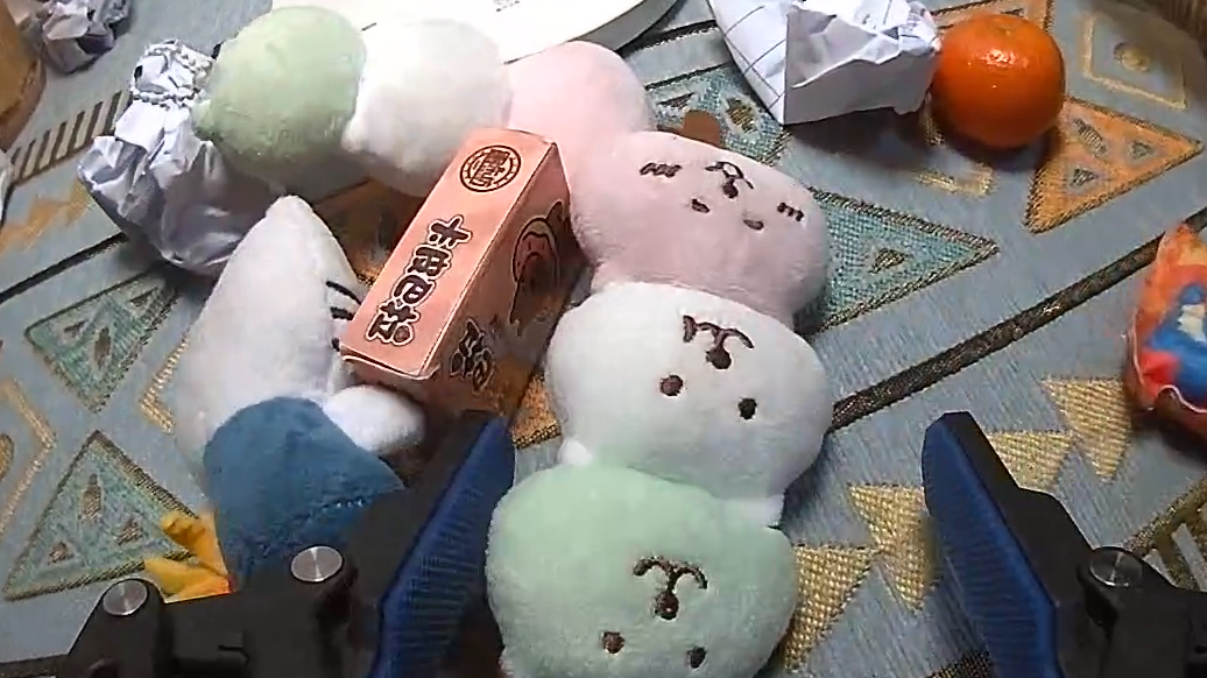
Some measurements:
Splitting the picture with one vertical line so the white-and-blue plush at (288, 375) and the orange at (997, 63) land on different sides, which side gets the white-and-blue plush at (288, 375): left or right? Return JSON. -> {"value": "left"}
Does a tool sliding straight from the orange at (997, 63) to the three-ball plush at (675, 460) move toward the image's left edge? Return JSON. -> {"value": "yes"}
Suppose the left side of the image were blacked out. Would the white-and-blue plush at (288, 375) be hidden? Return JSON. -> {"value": "yes"}
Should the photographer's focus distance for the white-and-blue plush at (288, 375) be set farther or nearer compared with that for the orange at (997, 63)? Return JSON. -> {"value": "nearer"}
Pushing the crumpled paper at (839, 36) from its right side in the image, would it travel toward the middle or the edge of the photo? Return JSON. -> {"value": "the middle"}
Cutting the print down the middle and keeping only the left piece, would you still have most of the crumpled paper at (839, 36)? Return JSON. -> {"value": "no"}
